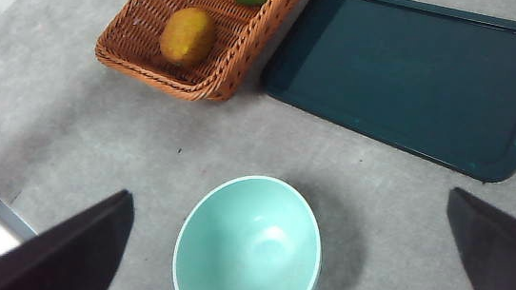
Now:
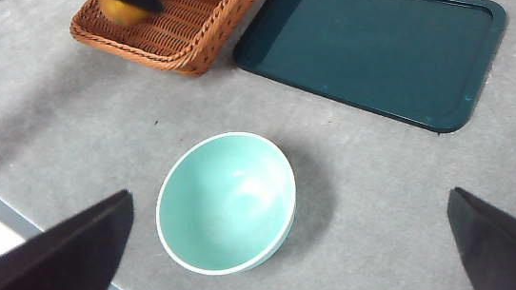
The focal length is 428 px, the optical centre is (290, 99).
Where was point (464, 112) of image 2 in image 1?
[513, 159]
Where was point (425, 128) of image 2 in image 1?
[468, 175]
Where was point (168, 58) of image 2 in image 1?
[192, 87]
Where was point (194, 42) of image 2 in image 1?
[218, 71]
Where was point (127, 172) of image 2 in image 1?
[148, 204]
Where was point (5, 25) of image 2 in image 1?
[36, 38]
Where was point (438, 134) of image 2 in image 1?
[483, 183]
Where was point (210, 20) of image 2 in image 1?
[236, 46]
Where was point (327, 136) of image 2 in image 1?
[357, 177]
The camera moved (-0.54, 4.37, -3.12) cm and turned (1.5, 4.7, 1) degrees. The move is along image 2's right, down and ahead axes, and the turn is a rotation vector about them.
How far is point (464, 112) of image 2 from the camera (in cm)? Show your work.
In image 1: (513, 159)
Lens distortion: small
Corrected for the turn = (513, 159) rotated by (-1.5, -4.7, -1) degrees = (472, 164)
Parallax in y = 164 - 112 = 52 px
Pixels from centre = 164 - 99 = 65 px
Depth = (focal length * move down - pixels from centre * move ahead) / parallax = (428 * 4.37 - 65 * (-3.12)) / 52 = (1870.36 - (-202.8)) / 52 = 2073.16 / 52 = 39.9 cm
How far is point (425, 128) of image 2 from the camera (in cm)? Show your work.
In image 1: (468, 175)
Lens distortion: small
Corrected for the turn = (468, 175) rotated by (-1.5, -4.7, -1) degrees = (430, 181)
Parallax in y = 181 - 128 = 53 px
Pixels from centre = 181 - 99 = 82 px
Depth = (focal length * move down - pixels from centre * move ahead) / parallax = (428 * 4.37 - 82 * (-3.12)) / 53 = (1870.36 - (-255.84)) / 53 = 2126.2 / 53 = 40.1 cm
